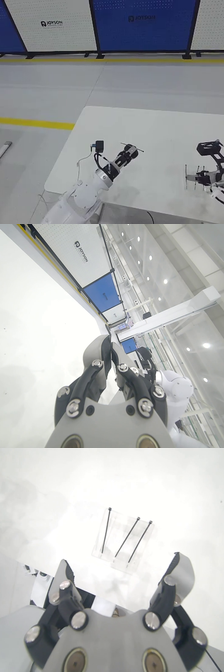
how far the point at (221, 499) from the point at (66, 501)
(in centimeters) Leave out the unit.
31.4
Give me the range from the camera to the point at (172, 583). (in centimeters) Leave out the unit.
6.6
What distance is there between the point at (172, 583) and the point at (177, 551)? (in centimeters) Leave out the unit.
16.2
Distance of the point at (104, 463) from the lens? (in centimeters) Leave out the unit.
18.7
